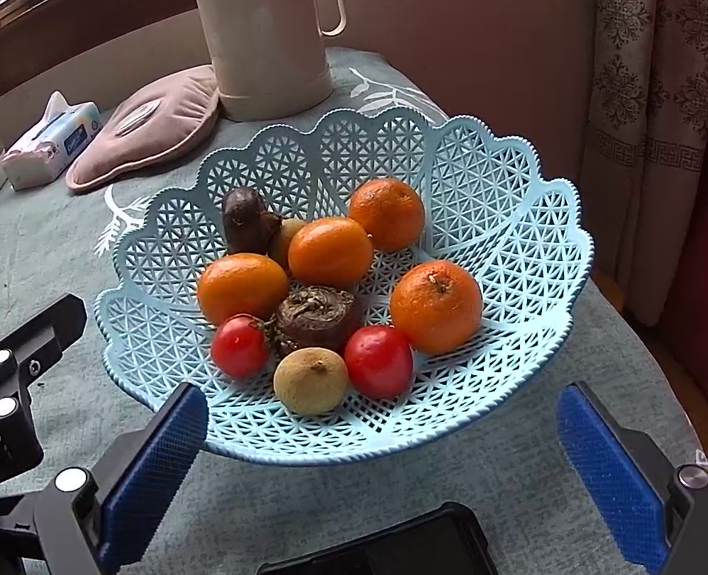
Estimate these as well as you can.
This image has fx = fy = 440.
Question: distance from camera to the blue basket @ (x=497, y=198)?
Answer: Roughly 21.4cm from the viewpoint.

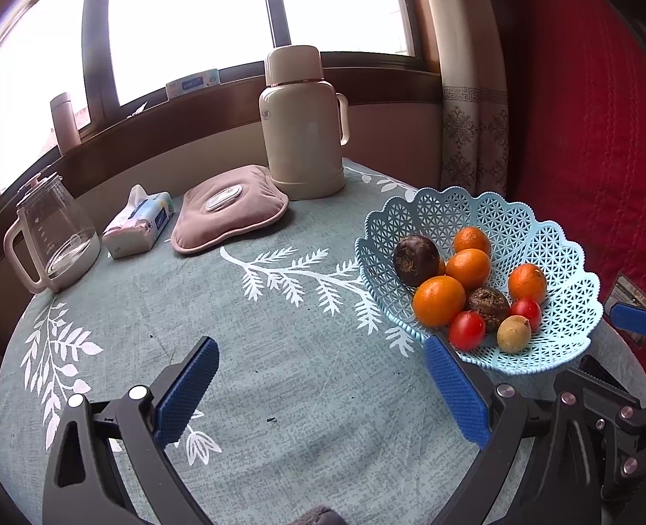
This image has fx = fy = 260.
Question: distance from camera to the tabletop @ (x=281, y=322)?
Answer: Roughly 20.8cm from the viewpoint.

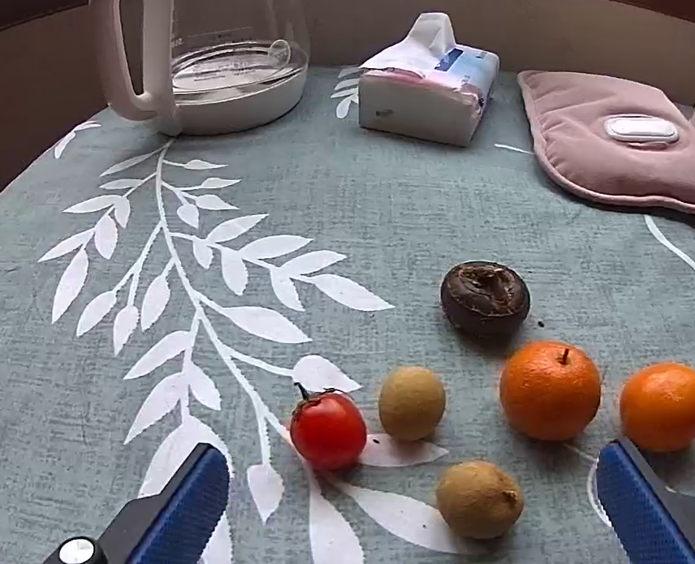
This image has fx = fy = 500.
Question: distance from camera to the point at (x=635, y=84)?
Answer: Roughly 38.3cm from the viewpoint.

